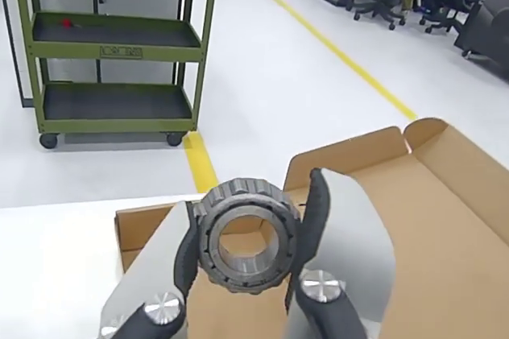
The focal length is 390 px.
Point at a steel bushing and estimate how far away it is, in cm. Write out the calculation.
Pixel: (254, 200)
Endpoints: (248, 178), (248, 292)
Apparent size = 292 - 178 = 114 px
Actual size: about 4.0 cm
Depth = focal length * actual size / apparent size = 390 * 4.0 / 114 = 13.7 cm
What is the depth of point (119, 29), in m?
1.43
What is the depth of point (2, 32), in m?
2.21
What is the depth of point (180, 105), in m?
1.67
